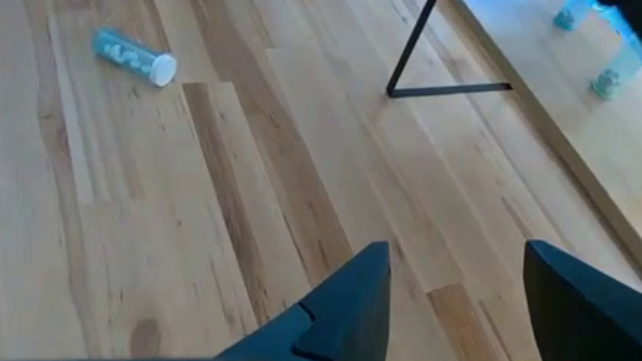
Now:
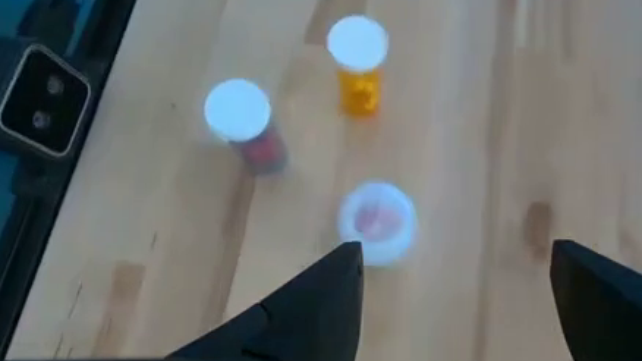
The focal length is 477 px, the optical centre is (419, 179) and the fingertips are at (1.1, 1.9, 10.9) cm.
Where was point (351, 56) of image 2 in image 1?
out of view
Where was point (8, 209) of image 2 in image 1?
out of view
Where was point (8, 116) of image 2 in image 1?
out of view
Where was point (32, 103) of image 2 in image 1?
out of view
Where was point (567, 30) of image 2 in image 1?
[131, 174]
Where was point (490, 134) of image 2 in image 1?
[74, 282]
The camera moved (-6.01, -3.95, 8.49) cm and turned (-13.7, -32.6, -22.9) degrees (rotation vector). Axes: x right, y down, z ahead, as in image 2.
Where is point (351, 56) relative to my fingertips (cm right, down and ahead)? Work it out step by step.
Same point in image 1: out of view, so can't triangulate
Depth ≈ 21.3 cm
Right of the camera = (x − centre x) × depth / focal length = (351 − 419) × 21.3 / 477 = -3.0 cm
Down from the camera = (y − centre y) × depth / focal length = (56 − 179) × 21.3 / 477 = -5.5 cm
Offset = (right, down, depth) − fingertips = (-3.0, -5.5, 21.3) − (1.1, 1.9, 10.9) = (-4.1, -7.4, 10.4) cm
Between the fingers? no
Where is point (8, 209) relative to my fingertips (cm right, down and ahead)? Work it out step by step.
Same point in image 1: out of view, so can't triangulate
Depth ≈ 23.7 cm
Right of the camera ≈ -20.8 cm
Down from the camera ≈ 1.5 cm
Offset = (right, down, depth) − fingertips = (-20.8, 1.5, 23.7) − (1.1, 1.9, 10.9) = (-21.9, -0.4, 12.8) cm
Between the fingers? no
